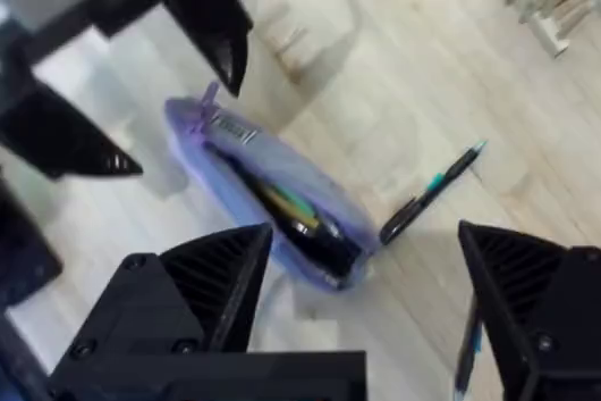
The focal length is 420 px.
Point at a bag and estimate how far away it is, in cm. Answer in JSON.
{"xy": [245, 165], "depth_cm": 34.4}
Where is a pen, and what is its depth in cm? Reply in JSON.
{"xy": [414, 208], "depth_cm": 39.5}
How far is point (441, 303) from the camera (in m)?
0.399
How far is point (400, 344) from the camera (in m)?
0.397
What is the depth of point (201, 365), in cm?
10.0
